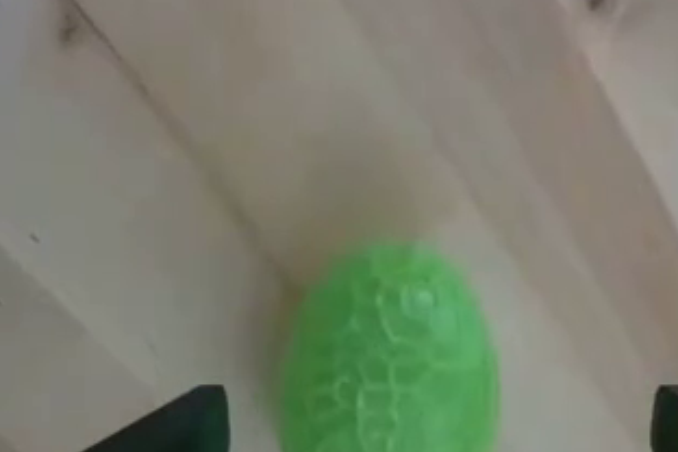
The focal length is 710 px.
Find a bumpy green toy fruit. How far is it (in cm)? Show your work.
Location: (390, 366)
Edges: (284, 394), (497, 404)
Apparent size = sqrt((497 - 284)^2 + (404 - 394)^2) = 213 px
Actual size: about 4.6 cm
Depth = focal length * actual size / apparent size = 710 * 4.6 / 213 = 15.3 cm
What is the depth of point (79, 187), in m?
0.157
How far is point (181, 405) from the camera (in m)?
0.094
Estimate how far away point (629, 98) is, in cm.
18.8
